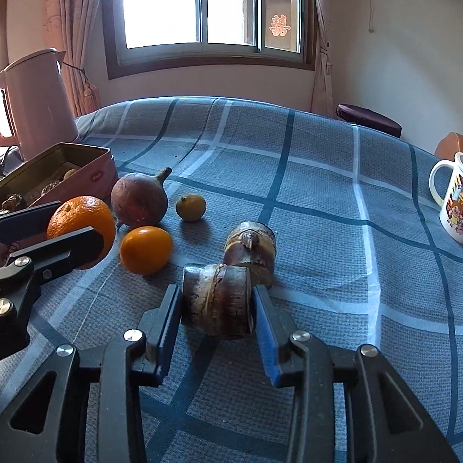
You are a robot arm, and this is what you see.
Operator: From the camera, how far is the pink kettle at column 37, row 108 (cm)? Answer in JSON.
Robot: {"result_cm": 29.6}
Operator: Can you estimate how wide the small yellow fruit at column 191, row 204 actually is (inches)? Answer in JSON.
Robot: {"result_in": 1.1}
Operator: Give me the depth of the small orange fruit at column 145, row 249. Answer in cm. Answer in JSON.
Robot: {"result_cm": 15.4}
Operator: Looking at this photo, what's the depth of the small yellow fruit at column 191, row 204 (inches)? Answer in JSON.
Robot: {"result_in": 8.0}
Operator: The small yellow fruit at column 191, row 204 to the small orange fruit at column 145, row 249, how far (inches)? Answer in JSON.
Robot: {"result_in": 2.6}
